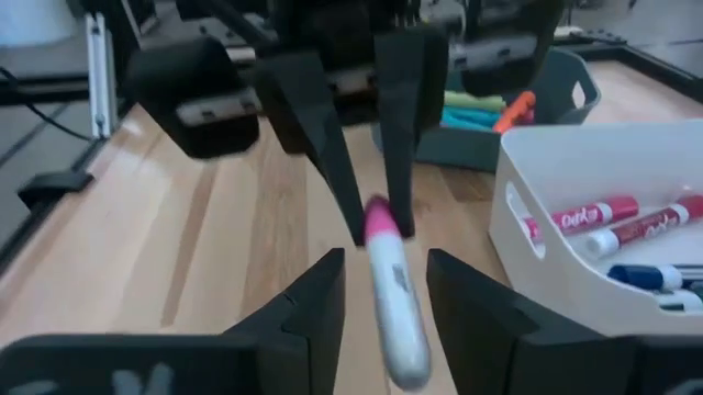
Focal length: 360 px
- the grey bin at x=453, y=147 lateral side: Right.
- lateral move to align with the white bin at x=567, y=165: Right: 152 millimeters.
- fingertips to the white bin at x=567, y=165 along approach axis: 166 millimeters.
